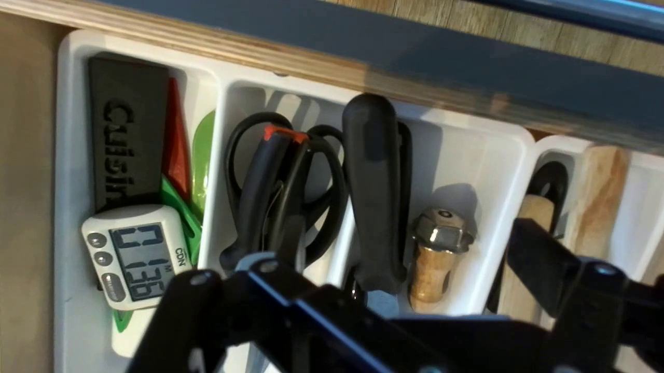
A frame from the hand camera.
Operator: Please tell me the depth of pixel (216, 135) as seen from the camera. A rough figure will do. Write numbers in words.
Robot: Two hundred twenty-nine millimetres.
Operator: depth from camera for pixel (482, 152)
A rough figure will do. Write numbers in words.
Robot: Two hundred sixty-three millimetres.
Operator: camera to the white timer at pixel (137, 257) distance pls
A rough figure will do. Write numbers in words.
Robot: Two hundred seventy-one millimetres.
